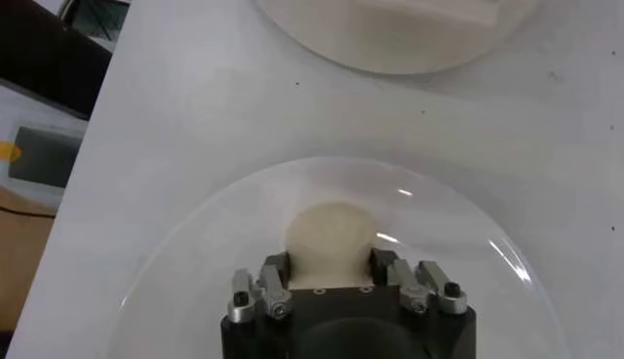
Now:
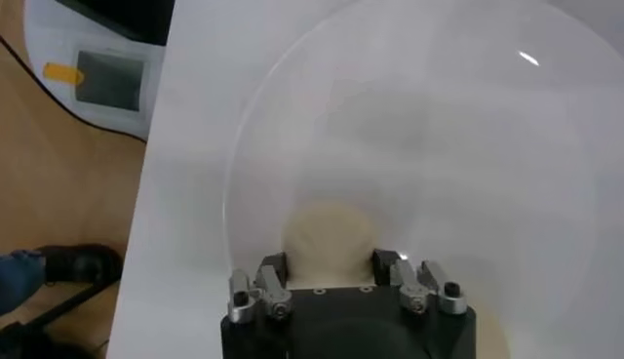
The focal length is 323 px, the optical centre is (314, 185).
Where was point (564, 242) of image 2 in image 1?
out of view
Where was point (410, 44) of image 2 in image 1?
[309, 204]
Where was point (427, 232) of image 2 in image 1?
out of view
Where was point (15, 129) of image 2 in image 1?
out of view
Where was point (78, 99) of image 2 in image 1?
[10, 175]
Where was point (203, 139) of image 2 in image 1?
[92, 295]
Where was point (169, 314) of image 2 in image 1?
out of view
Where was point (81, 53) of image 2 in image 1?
[22, 129]
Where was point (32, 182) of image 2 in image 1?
out of view
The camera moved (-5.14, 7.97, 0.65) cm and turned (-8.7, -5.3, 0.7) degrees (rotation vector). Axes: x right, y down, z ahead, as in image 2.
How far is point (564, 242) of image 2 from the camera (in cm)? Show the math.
Match in image 1: out of view, so can't triangulate
Depth by eye ~ 23.6 cm
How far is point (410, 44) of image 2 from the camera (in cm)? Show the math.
Match in image 1: (309, 204)
Lens distortion: small
With the camera's turn undone = (309, 204) rotated by (8.7, 5.3, -0.7) degrees = (339, 155)
Shift in y = 155 - 44 = 111 px
Pixels from centre = 155 - 185 = -30 px
Depth = (focal length * move down - pixels from centre * move ahead) / shift = (323 * 7.97 - (-30) * 0.65) / 111 = (2574.31 - (-19.5)) / 111 = 2593.81 / 111 = 23.4 cm
